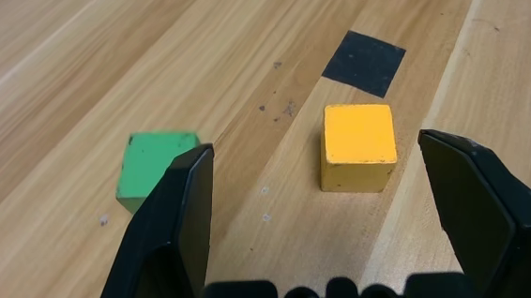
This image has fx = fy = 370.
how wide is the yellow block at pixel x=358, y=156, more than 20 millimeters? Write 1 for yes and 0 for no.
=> 1
